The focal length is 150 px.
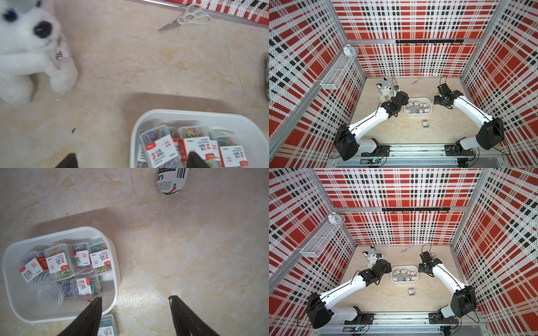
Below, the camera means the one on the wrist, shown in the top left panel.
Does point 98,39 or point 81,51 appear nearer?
point 81,51

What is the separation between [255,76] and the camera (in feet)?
1.378

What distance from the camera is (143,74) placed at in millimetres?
357

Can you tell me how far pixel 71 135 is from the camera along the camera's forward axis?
0.277 m

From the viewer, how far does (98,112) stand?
0.303 m

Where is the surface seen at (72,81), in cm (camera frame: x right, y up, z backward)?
(-12.3, 0.5, -29.4)

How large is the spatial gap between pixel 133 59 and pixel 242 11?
1.551ft

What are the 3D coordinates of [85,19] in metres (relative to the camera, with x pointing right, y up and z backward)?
(-0.131, 0.163, -0.390)

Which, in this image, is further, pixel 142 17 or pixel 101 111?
pixel 142 17

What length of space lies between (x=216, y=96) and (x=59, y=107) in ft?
1.166

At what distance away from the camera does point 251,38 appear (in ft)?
1.586

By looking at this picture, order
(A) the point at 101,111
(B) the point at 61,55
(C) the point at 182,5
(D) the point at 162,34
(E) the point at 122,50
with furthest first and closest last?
(C) the point at 182,5, (D) the point at 162,34, (E) the point at 122,50, (A) the point at 101,111, (B) the point at 61,55

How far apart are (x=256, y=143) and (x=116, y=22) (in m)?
0.400

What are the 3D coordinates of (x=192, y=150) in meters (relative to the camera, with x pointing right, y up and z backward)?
(0.095, -0.103, -0.255)

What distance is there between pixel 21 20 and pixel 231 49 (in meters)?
0.503

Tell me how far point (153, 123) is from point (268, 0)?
0.577m

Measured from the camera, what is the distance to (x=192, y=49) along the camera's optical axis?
417 millimetres

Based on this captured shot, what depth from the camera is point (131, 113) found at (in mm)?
314

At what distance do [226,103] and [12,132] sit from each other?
450 millimetres

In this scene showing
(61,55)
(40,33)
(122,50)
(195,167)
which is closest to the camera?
(195,167)

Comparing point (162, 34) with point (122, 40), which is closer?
point (122, 40)

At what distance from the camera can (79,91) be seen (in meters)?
0.311

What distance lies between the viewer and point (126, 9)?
0.432 metres
